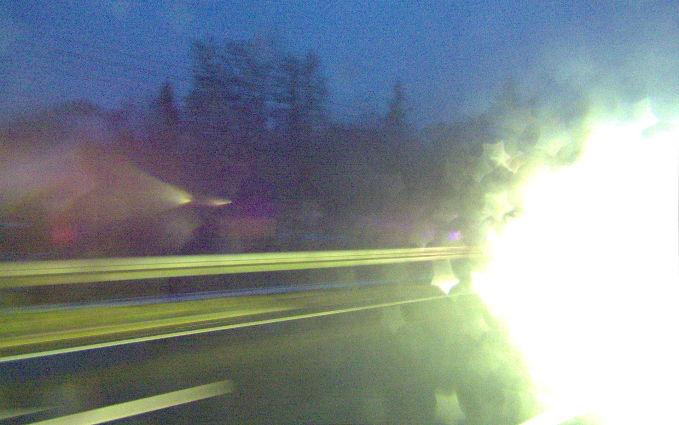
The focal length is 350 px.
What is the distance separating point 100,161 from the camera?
40.3 m

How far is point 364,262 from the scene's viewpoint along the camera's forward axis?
22.7ft

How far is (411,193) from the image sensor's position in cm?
4932

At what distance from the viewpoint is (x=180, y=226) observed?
37.0 m

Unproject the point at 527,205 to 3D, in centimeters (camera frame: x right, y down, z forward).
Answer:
(2138, -102, 4010)

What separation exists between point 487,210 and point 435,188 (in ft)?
31.7

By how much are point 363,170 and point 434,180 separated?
10140 millimetres

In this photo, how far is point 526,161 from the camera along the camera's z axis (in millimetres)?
45230

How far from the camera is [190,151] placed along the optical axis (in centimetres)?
3266

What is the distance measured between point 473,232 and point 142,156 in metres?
39.7

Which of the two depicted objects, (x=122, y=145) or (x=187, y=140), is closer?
(x=187, y=140)

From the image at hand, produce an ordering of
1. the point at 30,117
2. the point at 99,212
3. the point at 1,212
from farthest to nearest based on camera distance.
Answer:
the point at 99,212 → the point at 30,117 → the point at 1,212

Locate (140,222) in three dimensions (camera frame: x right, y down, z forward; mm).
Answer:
(-24270, 875, 41951)

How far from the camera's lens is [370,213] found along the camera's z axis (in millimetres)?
43082

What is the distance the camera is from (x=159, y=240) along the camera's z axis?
4073 cm

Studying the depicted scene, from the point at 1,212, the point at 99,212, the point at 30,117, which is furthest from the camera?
the point at 99,212

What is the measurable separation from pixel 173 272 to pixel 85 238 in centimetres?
4407

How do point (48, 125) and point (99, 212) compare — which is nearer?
point (48, 125)

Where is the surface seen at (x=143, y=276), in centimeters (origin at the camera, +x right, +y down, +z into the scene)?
(-285, 84, 499)

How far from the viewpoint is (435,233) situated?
1947 inches

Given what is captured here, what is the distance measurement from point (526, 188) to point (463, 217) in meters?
13.9

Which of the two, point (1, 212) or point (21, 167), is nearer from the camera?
point (1, 212)

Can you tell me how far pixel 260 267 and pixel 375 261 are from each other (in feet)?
7.94
